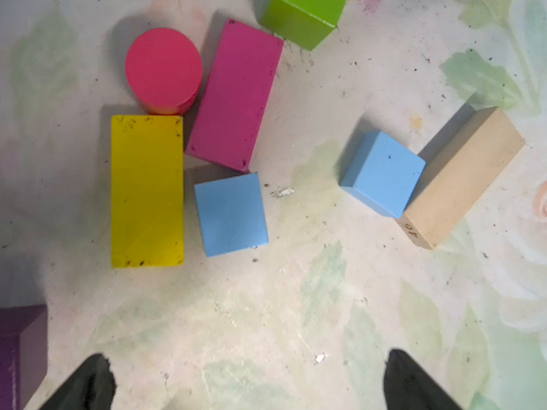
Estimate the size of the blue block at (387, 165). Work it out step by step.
Physical size: about 3.2 cm
Edges: (368, 205), (399, 143)
Size in pixels = sqrt((399 - 368)^2 + (205 - 143)^2) = 69 px
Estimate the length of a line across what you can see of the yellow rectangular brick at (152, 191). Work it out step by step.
Physical size: about 2.8 cm
Edges: (111, 191), (182, 191)
Size in pixels = 182 - 111 = 71 px
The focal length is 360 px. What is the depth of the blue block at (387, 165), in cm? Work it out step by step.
Depth = focal length * physical size / size in pixels = 360 * 3.2 / 69 = 16.7 cm
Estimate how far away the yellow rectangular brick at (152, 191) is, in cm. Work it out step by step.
Depth = focal length * physical size / size in pixels = 360 * 2.8 / 71 = 14.2 cm
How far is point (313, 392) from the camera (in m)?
0.172
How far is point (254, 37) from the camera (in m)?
0.157
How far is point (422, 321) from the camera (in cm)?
18.4
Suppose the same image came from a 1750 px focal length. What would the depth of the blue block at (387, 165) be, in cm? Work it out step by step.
Depth = focal length * physical size / size in pixels = 1750 * 3.2 / 69 = 81.2 cm
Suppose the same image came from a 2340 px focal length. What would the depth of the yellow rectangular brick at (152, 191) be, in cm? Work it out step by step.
Depth = focal length * physical size / size in pixels = 2340 * 2.8 / 71 = 92.3 cm
